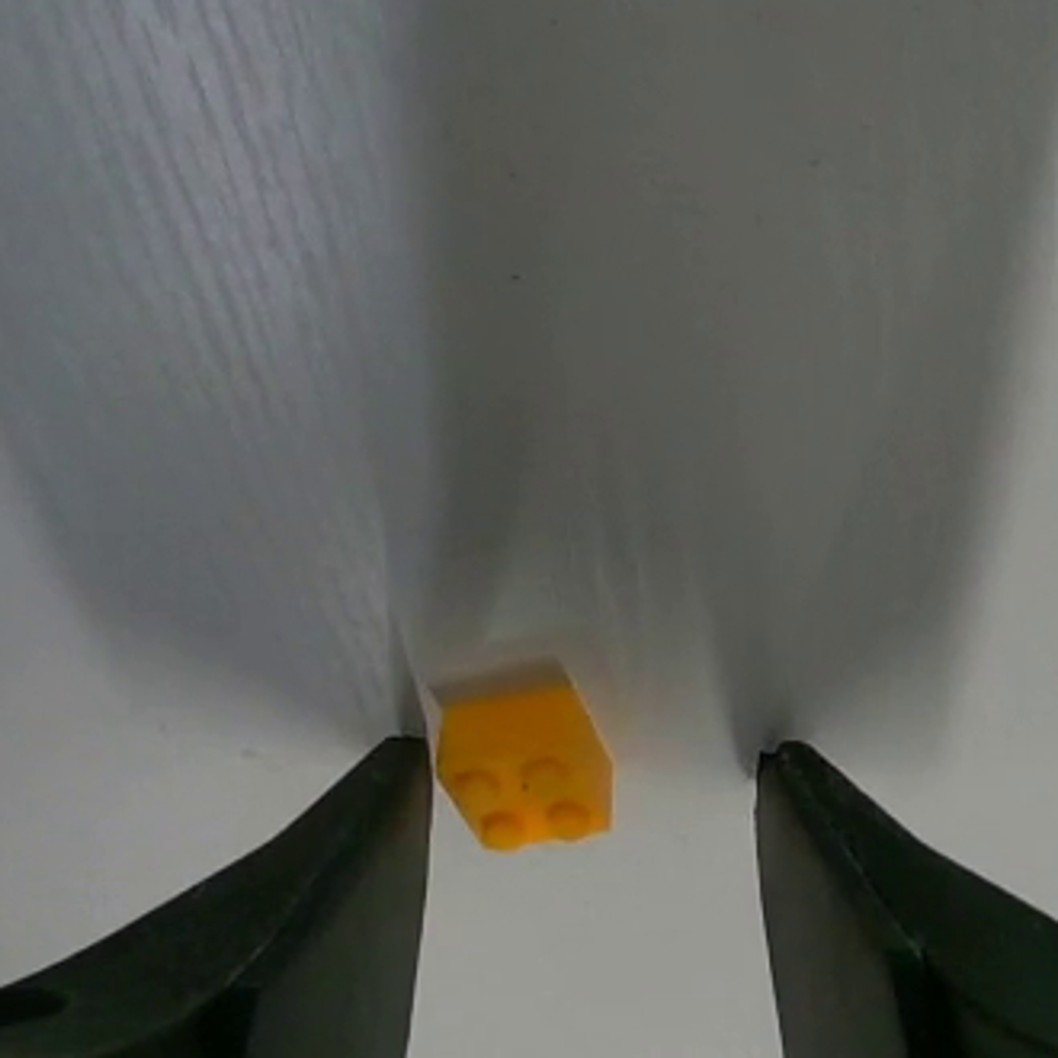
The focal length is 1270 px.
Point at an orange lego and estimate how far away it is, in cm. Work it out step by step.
Location: (520, 761)
Opposite edges: (514, 681), (532, 841)
Apparent span = sqrt((532 - 514)^2 + (841 - 681)^2) = 161 px
Actual span: about 1.9 cm
Distance = focal length * actual span / apparent span = 1270 * 1.9 / 161 = 15.0 cm
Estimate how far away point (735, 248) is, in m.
0.103
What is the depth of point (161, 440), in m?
0.118
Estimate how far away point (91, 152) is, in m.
0.099
